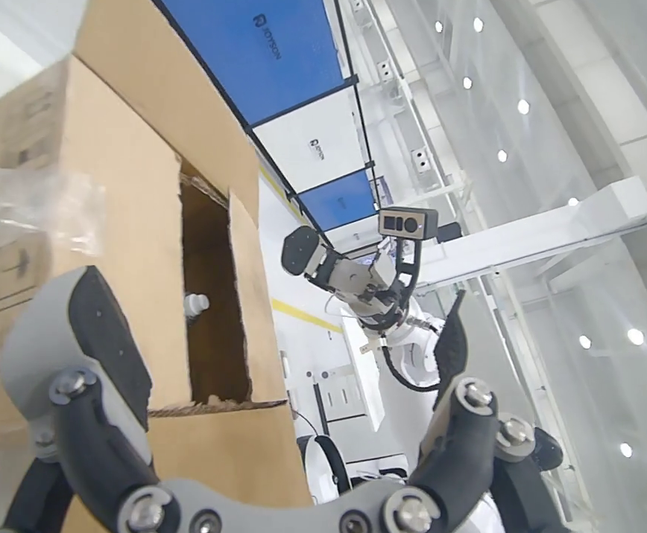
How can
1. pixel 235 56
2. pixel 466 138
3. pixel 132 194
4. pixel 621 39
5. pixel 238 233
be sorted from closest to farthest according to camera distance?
pixel 132 194
pixel 238 233
pixel 235 56
pixel 621 39
pixel 466 138

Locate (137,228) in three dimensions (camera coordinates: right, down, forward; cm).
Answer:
(-13.0, -2.7, 23.7)

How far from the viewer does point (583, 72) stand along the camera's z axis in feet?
14.927

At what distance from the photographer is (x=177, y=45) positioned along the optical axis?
0.340 m

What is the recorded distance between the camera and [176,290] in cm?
26.3

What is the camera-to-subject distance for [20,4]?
3.643 ft

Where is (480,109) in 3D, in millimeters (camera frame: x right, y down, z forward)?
(2609, -2636, 6264)

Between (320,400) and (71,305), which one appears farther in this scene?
(320,400)

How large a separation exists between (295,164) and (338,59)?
1291 millimetres

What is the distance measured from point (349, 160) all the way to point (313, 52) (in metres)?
1.500

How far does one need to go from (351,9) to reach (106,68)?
21.849 feet

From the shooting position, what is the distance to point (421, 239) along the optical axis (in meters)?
0.424

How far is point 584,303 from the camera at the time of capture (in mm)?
5687

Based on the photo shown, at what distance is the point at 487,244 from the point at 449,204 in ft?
3.655

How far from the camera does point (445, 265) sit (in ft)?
18.275

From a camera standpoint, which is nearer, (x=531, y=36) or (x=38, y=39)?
(x=38, y=39)

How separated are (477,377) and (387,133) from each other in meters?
6.306

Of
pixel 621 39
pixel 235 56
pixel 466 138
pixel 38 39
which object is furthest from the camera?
pixel 466 138

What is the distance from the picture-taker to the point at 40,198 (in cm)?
17.8

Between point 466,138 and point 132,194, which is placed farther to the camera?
point 466,138

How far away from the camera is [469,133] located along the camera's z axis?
6414mm

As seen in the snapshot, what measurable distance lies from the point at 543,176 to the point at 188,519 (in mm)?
6450

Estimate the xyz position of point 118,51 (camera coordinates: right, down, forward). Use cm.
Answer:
(-15.9, -16.9, 25.9)
